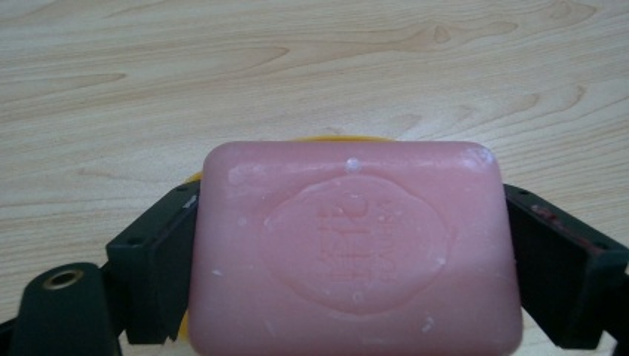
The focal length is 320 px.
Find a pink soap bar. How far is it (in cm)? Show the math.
Pixel: (355, 263)
Opposite edges: (195, 249), (511, 249)
Size in pixels = 511 - 195 = 316 px
Actual size ≈ 7.4 cm
Depth = focal length · actual size / size in pixels = 320 · 7.4 / 316 = 7.5 cm
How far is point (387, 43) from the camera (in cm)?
21.4
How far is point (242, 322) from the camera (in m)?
0.068
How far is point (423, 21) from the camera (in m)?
0.223
